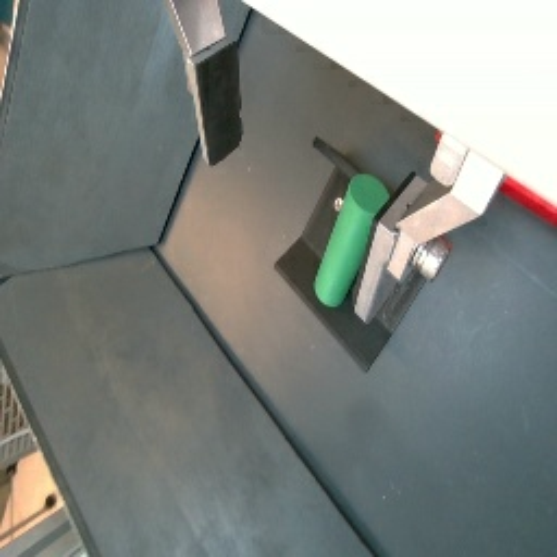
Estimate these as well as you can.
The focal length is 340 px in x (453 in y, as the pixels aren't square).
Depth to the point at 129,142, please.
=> 417 mm
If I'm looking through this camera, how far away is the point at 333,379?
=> 363 mm
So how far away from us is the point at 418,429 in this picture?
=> 323 mm
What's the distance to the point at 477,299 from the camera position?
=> 293 mm
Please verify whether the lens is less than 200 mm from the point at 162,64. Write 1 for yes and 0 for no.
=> 0
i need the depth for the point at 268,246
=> 392 mm
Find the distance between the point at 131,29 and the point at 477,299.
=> 408 mm
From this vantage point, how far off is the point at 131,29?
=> 371 mm
